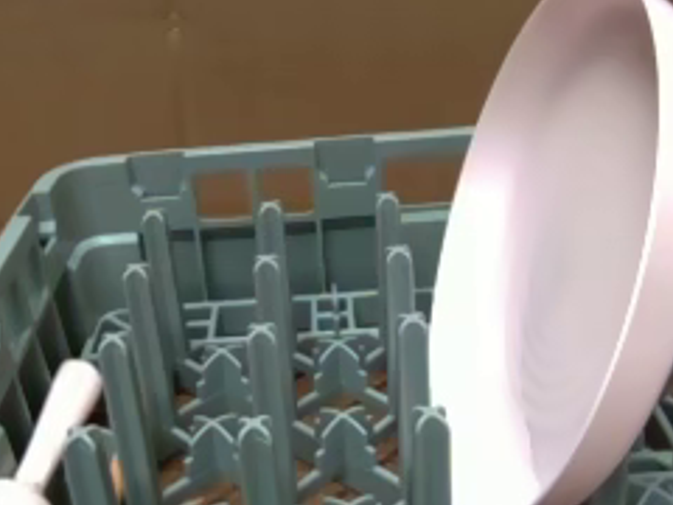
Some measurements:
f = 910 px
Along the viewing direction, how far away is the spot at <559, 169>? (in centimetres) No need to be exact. about 35 cm
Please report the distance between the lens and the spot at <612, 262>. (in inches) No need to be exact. about 12 in
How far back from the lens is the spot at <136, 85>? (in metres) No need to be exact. about 0.60 m
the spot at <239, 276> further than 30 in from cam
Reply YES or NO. NO
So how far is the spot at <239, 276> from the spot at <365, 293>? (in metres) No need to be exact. about 0.07 m
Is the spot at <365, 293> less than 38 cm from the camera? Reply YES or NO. NO
